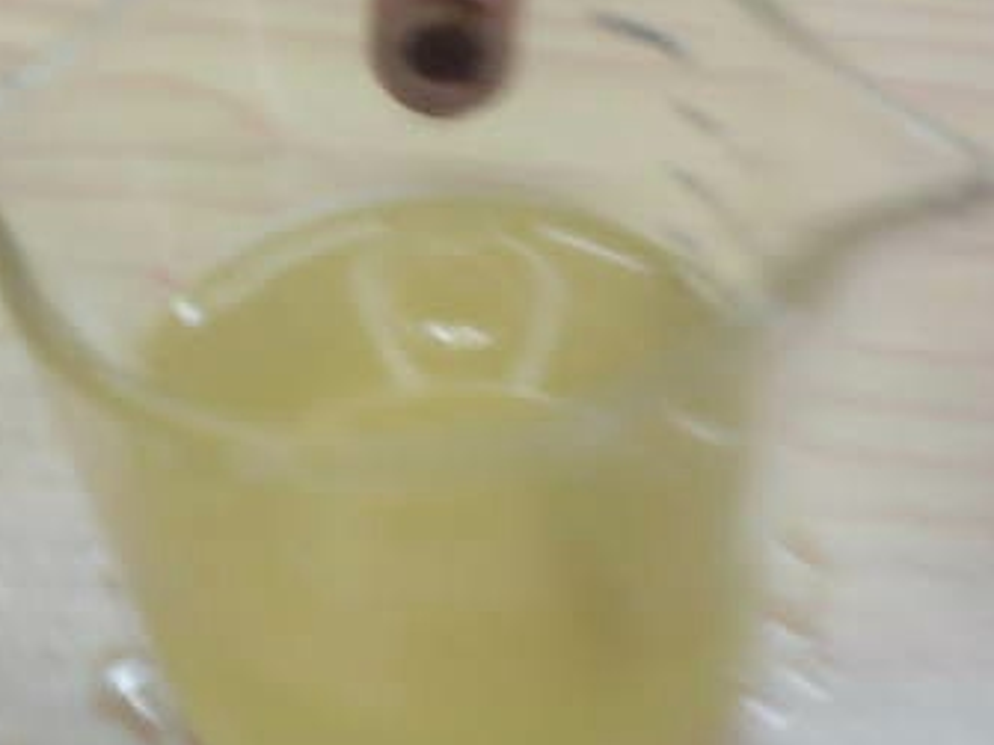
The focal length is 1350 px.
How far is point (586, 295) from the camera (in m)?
0.151
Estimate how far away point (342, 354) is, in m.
0.149
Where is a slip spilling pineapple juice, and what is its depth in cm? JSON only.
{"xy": [434, 553], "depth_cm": 12.4}
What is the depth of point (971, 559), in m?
0.128
